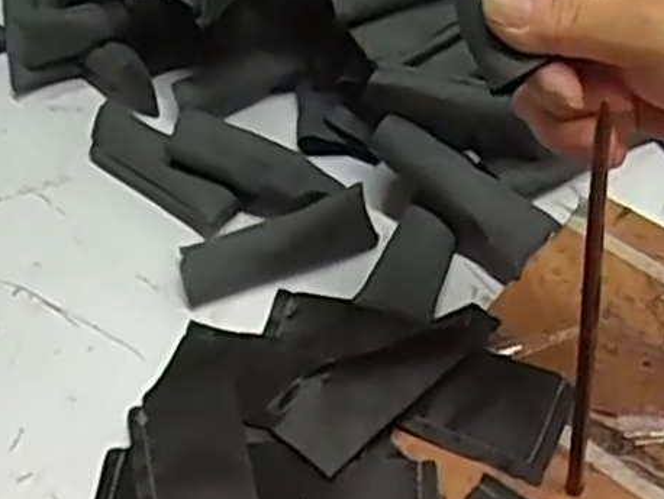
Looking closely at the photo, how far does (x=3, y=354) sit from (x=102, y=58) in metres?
0.206

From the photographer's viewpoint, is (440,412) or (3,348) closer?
(440,412)

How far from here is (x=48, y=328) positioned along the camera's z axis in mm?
537

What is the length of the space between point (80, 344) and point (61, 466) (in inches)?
2.76

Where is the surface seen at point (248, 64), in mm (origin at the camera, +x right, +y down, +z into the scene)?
(-52, -117, 622)

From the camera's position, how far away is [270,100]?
622mm

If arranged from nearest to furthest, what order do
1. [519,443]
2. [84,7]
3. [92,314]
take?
[519,443], [92,314], [84,7]

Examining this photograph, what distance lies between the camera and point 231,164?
1.811 feet

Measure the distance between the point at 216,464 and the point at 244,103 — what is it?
272 mm

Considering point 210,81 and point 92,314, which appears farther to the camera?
point 210,81

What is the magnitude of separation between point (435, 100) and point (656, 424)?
19.3 centimetres

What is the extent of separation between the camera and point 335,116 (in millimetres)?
576

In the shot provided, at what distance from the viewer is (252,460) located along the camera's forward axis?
1.479ft

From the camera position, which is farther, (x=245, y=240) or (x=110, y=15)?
(x=110, y=15)

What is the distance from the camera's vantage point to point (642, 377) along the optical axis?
0.459m

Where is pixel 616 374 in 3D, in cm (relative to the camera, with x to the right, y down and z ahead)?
(13.6, 6.0, 46.0)

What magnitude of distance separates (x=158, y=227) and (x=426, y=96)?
175 mm

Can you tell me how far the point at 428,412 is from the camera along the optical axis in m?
0.457

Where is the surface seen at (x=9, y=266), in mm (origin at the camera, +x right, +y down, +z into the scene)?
(-180, 9, 564)

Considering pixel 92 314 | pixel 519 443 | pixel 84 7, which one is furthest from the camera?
pixel 84 7

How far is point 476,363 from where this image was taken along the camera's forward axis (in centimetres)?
46.0

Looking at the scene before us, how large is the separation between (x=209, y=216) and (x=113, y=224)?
5.7 centimetres

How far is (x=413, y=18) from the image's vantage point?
20.75 inches
